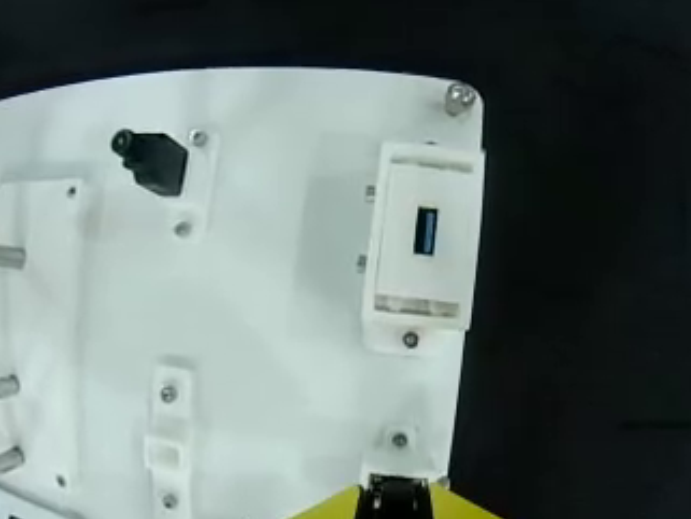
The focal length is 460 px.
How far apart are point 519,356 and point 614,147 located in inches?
3.43

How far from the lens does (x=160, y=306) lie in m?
0.147

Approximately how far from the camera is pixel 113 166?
6.10 inches

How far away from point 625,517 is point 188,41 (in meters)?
0.259

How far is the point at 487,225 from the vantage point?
0.147m

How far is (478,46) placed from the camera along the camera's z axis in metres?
0.154

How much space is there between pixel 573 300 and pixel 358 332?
0.245 feet

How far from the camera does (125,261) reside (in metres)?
0.150

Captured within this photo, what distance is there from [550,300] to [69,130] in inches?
7.79

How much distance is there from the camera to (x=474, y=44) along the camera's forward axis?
0.154 metres

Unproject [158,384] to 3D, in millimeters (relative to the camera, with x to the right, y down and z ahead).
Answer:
(-65, 40, 143)

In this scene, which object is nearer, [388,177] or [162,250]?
[388,177]

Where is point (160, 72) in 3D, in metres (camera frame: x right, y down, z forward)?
(-0.074, -0.075, 0.159)

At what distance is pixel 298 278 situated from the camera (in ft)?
0.467

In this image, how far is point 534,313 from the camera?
14.3cm

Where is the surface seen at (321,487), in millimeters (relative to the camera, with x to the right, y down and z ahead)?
(-9, 73, 135)

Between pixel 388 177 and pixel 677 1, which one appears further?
pixel 677 1

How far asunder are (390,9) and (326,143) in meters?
0.065

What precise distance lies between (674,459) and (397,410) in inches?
4.55

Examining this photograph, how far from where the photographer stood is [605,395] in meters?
0.137
